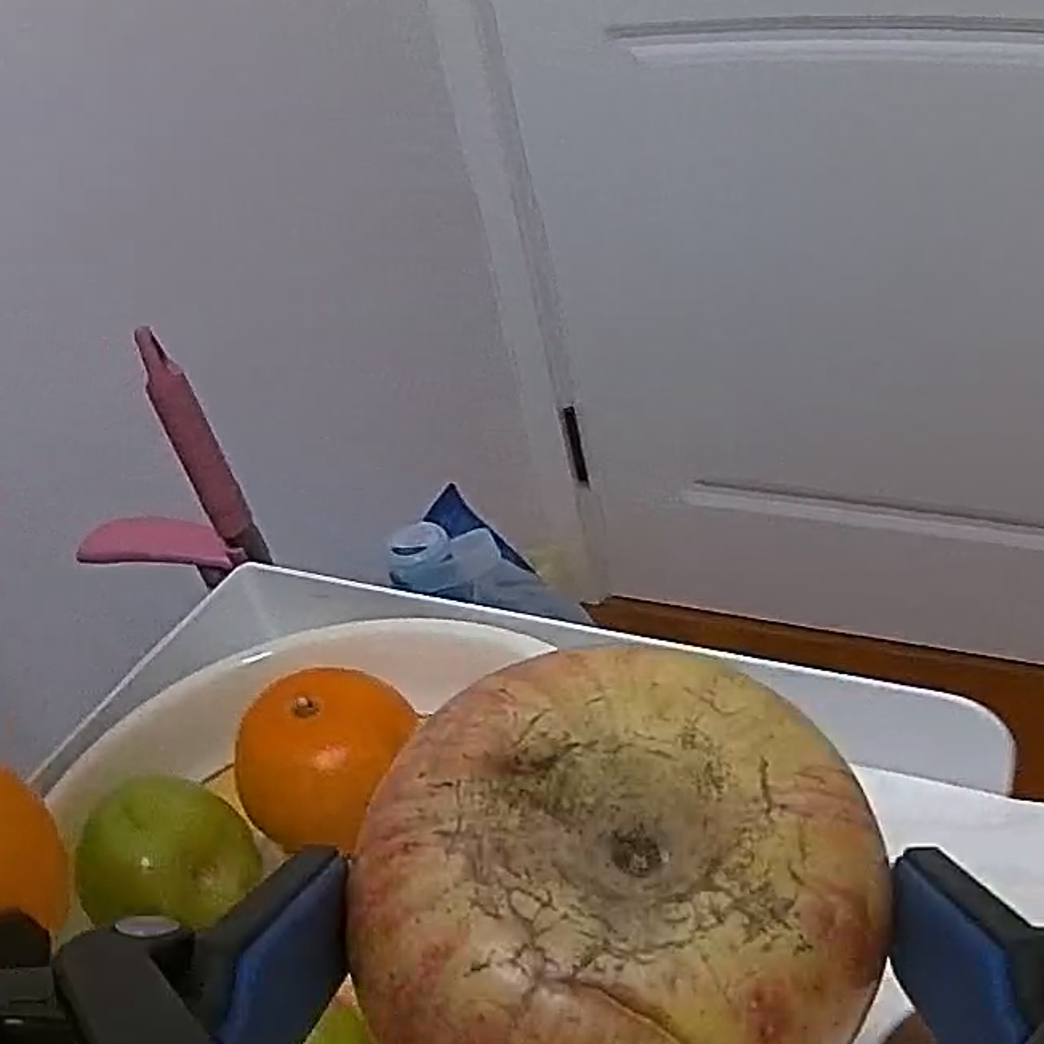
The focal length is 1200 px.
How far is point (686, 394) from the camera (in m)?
1.395
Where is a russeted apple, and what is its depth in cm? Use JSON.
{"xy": [617, 905], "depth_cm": 11.5}
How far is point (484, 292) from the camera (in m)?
1.380
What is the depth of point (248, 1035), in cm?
9.8
